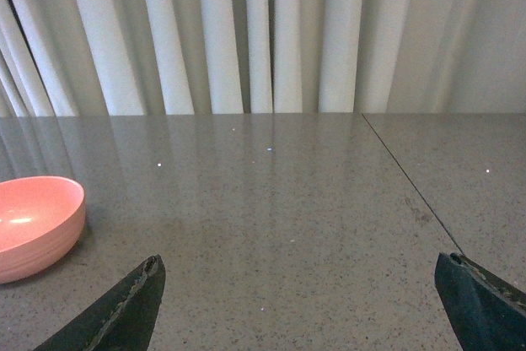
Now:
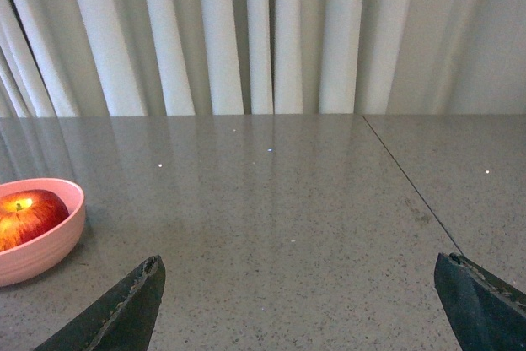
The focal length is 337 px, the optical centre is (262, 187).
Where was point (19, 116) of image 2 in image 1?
[18, 115]
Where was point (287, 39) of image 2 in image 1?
[286, 38]
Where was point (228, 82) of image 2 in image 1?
[227, 81]
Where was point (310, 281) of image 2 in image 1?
[310, 281]
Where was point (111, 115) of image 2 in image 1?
[110, 114]
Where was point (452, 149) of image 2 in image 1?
[452, 149]
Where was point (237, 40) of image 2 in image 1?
[236, 39]
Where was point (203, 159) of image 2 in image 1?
[202, 159]
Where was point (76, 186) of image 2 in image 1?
[76, 184]
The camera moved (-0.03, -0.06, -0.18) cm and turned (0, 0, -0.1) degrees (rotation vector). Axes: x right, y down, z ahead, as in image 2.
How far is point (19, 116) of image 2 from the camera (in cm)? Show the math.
Same point in image 1: (18, 115)
Lens distortion: small
Without the rotation = (18, 115) rotated by (0, 0, 0.1) degrees = (18, 115)
Disparity in x = 18 - 19 = -1 px, too small to triangulate
Estimated depth ≈ 73.3 cm
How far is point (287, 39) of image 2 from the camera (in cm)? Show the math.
Same point in image 1: (286, 38)
Lens distortion: small
Without the rotation = (286, 38) rotated by (0, 0, 0.1) degrees = (286, 38)
Disparity in x = 286 - 287 = -1 px, too small to triangulate
Estimated depth ≈ 62.1 cm
